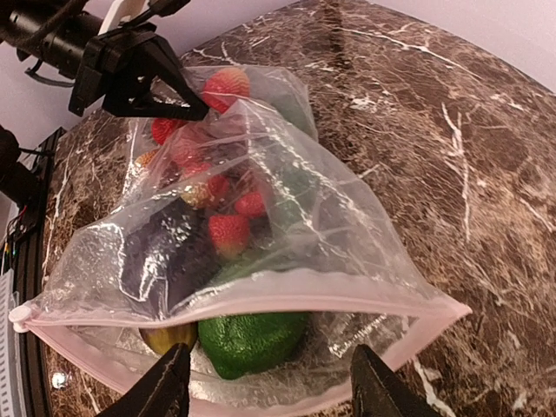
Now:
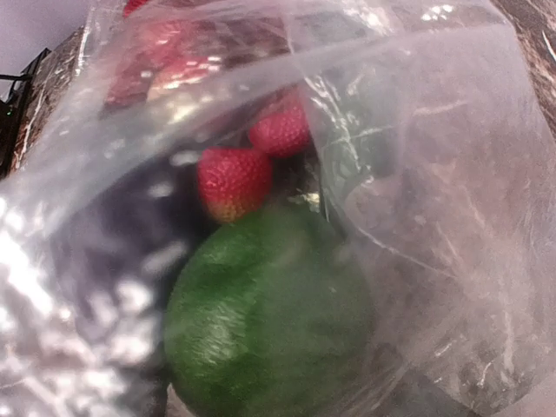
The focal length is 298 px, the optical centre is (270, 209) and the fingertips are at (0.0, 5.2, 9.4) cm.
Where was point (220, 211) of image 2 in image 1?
[222, 249]
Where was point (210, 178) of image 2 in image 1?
[215, 231]
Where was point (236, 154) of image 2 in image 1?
[229, 217]
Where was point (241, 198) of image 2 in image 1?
[233, 241]
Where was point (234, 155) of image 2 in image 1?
[228, 218]
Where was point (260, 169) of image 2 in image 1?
[242, 225]
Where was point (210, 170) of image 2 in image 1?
[215, 227]
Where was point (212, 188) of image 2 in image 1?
[217, 237]
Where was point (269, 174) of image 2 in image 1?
[248, 227]
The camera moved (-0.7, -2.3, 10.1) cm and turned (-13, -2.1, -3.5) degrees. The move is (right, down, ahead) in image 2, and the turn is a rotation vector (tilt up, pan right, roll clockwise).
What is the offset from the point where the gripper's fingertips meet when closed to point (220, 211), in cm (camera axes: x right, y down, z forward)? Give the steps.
Same point in image 1: (222, 249)
Lens distortion: small
Without the rotation = (222, 249) rotated by (13, 2.1, 3.5) degrees = (233, 178)
Disparity in y = 178 − 211 = -33 px
Pixels from centre = 178 − 209 = -31 px
Depth = (focal length × move down − pixels from centre × move ahead) ÷ disparity = (298 × (-2.3) − (-31) × 10.1) ÷ (-33) = (-685.4 − (-313.1)) ÷ (-33) = -372.3 ÷ (-33) = 11.3 cm
Right of the camera = (x − centre x) × depth ÷ focal length = (220 − 270) × 11.3 ÷ 298 = -1.9 cm
Down from the camera = (y − centre y) × depth ÷ focal length = (211 − 209) × 11.3 ÷ 298 = 0.1 cm
Offset = (right, down, depth) − fingertips = (-1.9, 0.1, 11.3) − (0.0, 5.2, 9.4) = (-1.9, -5.1, 1.9) cm
Would closing now pinch that exact spot? no
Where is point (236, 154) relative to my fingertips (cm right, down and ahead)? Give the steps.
Same point in image 1: (229, 217)
Lens distortion: small
Without the rotation = (229, 217) rotated by (13, 2.1, 3.5) degrees = (241, 146)
Disparity in y = 146 − 154 = -8 px, too small to triangulate
Depth by eye ≈ 12.3 cm
Right of the camera = (x − centre x) × depth ÷ focal length = (236 − 270) × 12.3 ÷ 298 = -1.4 cm
Down from the camera = (y − centre y) × depth ÷ focal length = (154 − 209) × 12.3 ÷ 298 = -2.3 cm
Offset = (right, down, depth) − fingertips = (-1.4, -2.3, 12.3) − (0.0, 5.2, 9.4) = (-1.4, -7.5, 2.9) cm
Would closing now pinch that exact spot? no
